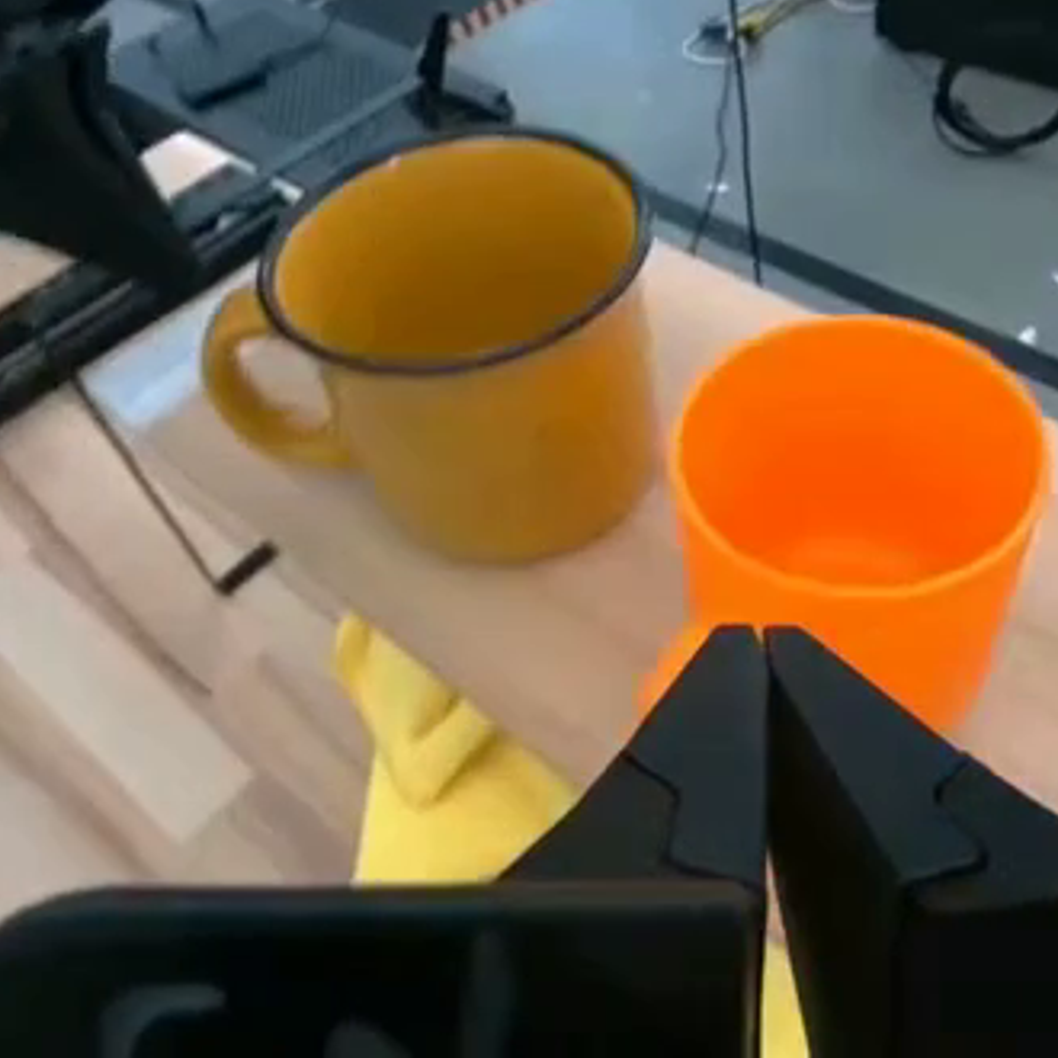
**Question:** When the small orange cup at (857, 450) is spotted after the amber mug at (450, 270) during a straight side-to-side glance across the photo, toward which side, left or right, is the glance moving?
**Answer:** right

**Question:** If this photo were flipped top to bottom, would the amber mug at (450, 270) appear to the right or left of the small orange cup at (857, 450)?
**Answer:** left

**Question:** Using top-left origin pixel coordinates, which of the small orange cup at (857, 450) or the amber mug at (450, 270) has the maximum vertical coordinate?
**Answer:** the small orange cup

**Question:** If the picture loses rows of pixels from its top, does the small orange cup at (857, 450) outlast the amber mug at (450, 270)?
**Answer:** yes

